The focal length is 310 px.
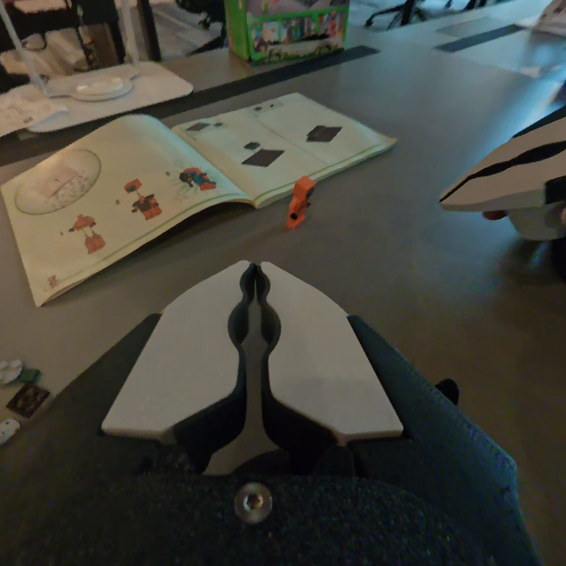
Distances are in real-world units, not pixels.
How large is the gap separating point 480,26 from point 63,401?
1208 mm

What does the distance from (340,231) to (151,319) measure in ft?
0.70

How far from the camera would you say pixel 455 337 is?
21.7 cm

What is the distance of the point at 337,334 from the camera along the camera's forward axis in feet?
0.29

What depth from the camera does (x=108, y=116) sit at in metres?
0.39

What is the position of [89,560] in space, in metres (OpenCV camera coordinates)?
(-0.026, 0.038, 0.040)

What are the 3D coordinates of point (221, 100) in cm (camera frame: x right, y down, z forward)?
(-8.7, -25.5, 43.5)

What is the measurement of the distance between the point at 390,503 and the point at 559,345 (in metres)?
0.23

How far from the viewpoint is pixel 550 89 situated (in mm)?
500

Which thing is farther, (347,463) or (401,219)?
(401,219)

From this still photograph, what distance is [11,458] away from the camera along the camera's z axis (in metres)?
0.14

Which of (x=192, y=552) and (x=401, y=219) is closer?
(x=192, y=552)

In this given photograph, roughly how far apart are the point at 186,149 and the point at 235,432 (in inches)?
11.72

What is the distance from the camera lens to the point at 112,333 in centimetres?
20.0

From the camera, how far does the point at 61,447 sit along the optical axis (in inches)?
2.21

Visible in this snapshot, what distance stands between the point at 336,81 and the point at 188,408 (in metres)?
0.55

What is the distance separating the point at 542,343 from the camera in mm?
218

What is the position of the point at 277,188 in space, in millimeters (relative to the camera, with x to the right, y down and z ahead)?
(-7, -90, 301)

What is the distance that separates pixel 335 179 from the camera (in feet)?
1.07

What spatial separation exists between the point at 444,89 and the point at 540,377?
0.45 meters
